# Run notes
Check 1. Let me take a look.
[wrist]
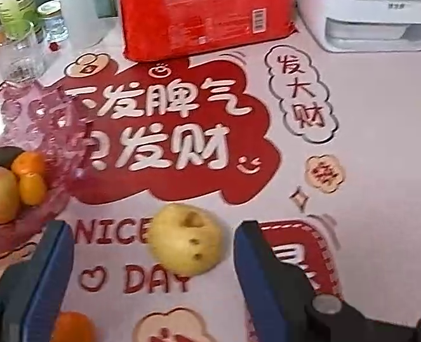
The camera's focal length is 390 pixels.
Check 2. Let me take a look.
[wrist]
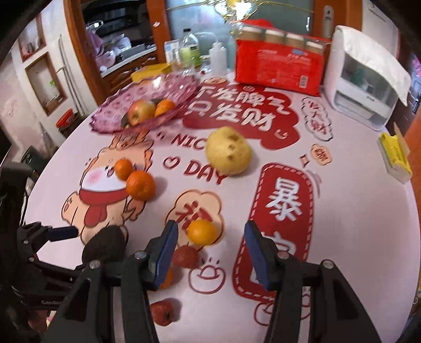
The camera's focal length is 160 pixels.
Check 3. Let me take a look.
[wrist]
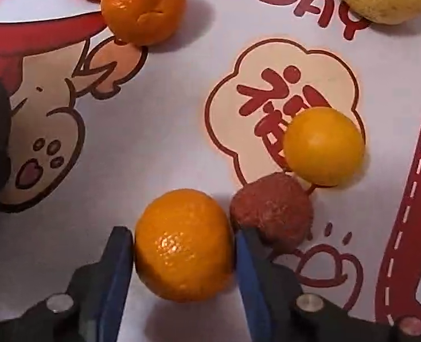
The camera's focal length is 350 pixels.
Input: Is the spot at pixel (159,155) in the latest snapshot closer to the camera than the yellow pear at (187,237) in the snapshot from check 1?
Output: yes
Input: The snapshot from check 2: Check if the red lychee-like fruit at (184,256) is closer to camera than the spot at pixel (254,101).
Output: yes
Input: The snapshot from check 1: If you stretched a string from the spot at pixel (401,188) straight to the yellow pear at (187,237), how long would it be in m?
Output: 0.278 m
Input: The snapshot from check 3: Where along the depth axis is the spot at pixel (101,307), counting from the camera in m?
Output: 0.078 m
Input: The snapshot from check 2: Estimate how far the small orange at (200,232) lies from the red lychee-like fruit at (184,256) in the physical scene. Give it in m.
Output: 0.034 m
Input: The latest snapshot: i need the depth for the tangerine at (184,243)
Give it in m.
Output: 0.110 m
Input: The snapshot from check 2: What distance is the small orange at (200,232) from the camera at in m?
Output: 0.177 m
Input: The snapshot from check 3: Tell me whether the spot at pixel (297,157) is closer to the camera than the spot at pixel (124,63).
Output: yes
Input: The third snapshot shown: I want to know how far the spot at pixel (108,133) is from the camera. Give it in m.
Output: 0.165 m
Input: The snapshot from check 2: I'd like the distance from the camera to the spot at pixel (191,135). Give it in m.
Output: 0.309 m
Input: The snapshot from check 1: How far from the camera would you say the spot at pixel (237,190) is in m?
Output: 0.445 m
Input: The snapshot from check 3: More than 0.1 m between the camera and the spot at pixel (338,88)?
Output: yes
